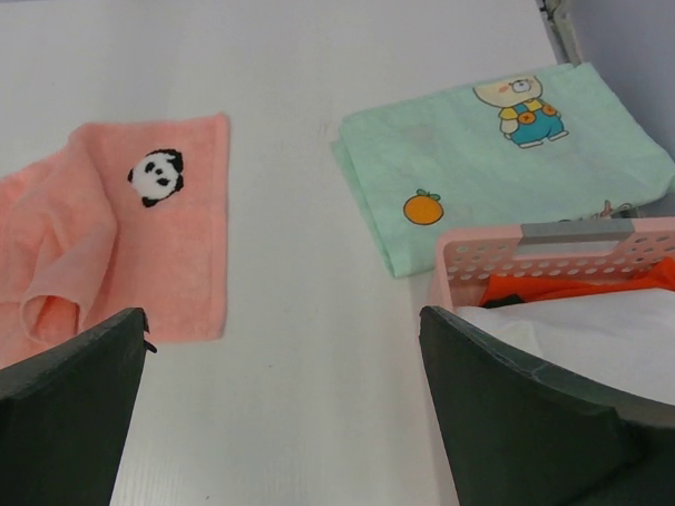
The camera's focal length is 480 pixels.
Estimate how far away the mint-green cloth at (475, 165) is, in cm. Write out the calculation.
True span ≈ 28.3 cm
Endpoints: (358, 201), (632, 118)
Span in pixels = √((632 − 358)² + (201 − 118)²) = 286 px
Distance = focal length × true span / span in pixels = 480 × 28.3 / 286 = 47.5 cm
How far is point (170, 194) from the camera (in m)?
0.481
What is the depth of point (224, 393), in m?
0.392
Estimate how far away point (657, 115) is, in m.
0.464
